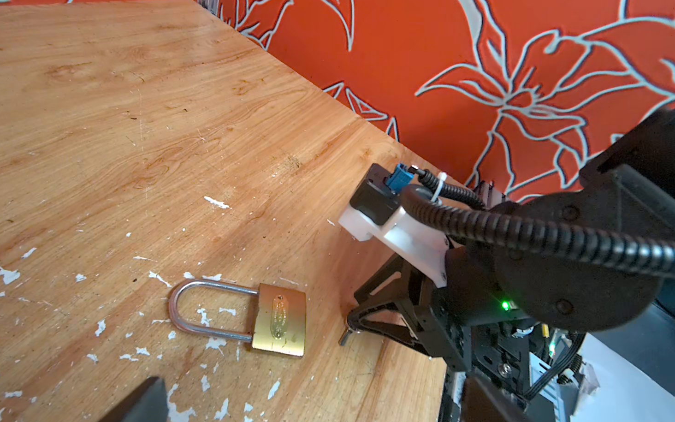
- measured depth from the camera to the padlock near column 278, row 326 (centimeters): 26.2
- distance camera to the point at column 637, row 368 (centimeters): 46.9
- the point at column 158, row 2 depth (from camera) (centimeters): 58.2
